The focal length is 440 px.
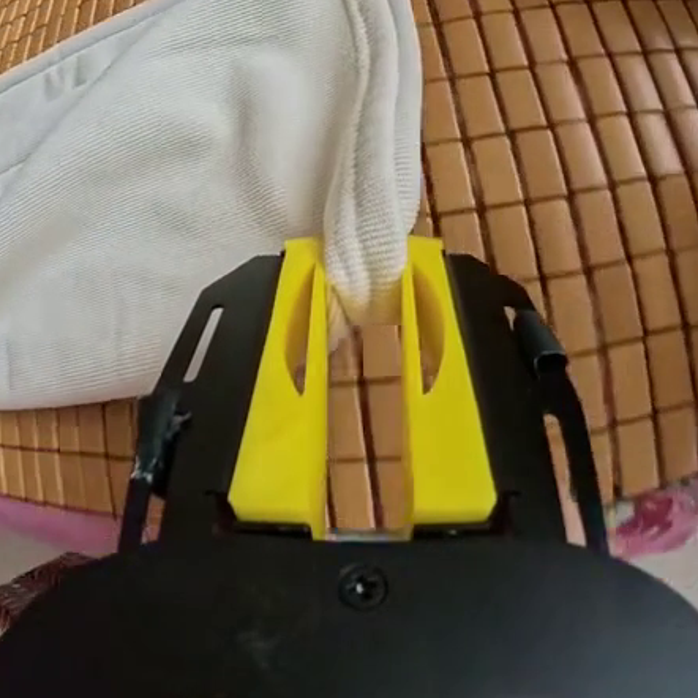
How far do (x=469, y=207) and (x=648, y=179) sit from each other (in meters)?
0.097

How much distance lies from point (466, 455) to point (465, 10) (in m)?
0.251

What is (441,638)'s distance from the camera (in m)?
0.047

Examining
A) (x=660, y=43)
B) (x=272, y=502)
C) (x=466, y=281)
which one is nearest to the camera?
(x=272, y=502)

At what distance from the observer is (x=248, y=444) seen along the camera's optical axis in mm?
74

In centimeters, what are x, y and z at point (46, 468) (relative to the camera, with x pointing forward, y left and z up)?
(27.2, 20.8, -9.3)

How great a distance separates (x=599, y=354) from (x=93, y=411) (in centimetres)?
29.1

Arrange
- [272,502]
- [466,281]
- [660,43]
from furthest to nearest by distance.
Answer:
[660,43] > [466,281] > [272,502]

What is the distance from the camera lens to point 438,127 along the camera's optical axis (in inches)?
8.18

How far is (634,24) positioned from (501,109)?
0.351ft

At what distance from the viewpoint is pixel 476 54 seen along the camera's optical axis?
0.201 metres

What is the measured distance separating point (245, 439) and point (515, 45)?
0.243 meters

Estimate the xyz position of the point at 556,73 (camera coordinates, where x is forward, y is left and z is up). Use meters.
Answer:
(0.191, -0.114, 0.143)

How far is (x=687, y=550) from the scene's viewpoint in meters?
0.208

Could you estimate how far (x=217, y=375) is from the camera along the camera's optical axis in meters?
0.084

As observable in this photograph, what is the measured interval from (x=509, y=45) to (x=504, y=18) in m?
0.020

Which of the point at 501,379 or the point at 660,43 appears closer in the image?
the point at 501,379

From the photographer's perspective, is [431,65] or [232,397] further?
[431,65]

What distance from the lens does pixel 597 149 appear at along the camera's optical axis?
0.189 metres

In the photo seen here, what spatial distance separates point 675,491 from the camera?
0.624 feet

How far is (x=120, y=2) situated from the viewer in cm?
26.5

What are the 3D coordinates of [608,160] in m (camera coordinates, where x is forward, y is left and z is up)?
(0.188, -0.134, 0.090)

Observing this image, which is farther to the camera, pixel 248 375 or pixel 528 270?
pixel 528 270
